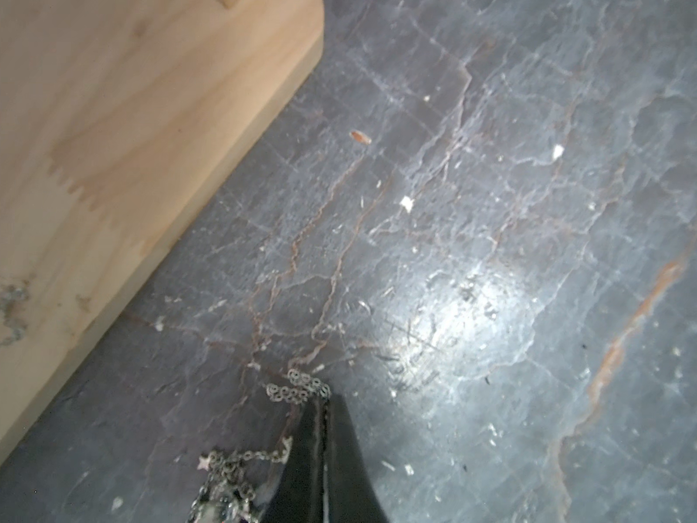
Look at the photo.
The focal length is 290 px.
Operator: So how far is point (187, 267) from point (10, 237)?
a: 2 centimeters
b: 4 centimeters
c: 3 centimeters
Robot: b
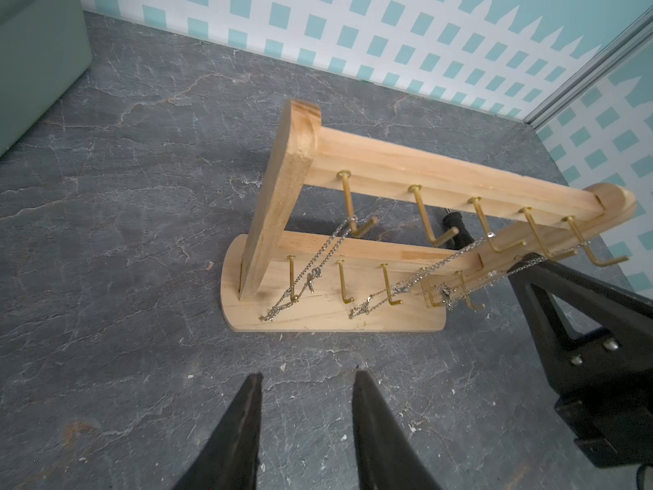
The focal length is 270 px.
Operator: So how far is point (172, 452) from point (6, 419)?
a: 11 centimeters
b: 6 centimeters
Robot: a
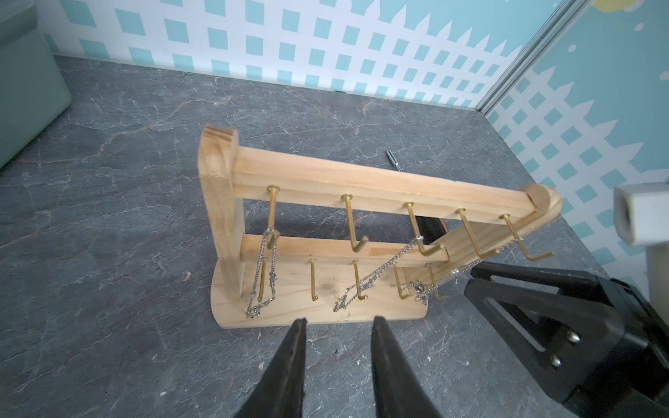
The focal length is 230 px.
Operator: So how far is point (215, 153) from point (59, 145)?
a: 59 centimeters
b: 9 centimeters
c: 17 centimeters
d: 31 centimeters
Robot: d
